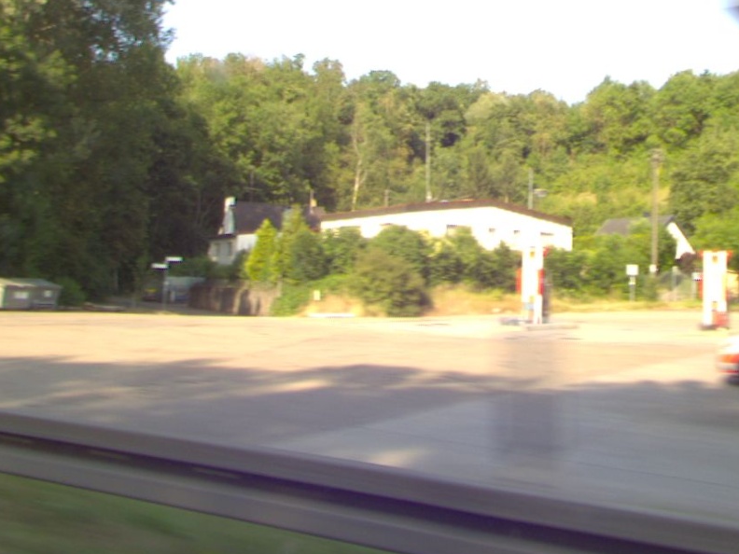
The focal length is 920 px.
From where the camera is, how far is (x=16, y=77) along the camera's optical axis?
42416 millimetres

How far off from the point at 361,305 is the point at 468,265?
15.5m

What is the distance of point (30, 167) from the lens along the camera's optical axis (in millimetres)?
45959

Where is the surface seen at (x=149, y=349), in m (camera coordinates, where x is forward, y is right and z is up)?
(21.22, -4.94, -1.56)

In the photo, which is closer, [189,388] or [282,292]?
[189,388]

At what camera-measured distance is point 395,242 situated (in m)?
54.7

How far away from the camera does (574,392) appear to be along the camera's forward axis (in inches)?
591

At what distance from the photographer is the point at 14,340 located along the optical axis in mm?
22486

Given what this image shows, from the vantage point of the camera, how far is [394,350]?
2250 centimetres

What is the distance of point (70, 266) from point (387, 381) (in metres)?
49.0

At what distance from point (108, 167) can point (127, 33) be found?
29.3 feet

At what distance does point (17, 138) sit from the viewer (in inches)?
1758

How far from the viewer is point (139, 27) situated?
202ft

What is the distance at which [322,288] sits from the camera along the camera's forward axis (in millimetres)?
53968

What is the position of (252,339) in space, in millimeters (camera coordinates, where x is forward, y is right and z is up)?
(25134, -3135, -1576)

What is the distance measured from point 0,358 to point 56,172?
3878cm

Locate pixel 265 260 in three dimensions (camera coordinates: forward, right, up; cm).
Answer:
(6276, -700, 109)

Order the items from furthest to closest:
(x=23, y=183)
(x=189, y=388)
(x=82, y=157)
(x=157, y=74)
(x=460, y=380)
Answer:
(x=157, y=74) > (x=82, y=157) > (x=23, y=183) > (x=460, y=380) > (x=189, y=388)

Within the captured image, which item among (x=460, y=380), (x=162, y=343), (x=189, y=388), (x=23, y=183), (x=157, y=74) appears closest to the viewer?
(x=189, y=388)

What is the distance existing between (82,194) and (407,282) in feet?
91.2

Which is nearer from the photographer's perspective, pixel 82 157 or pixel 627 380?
pixel 627 380

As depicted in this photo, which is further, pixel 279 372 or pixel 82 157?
pixel 82 157

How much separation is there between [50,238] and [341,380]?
4046 centimetres
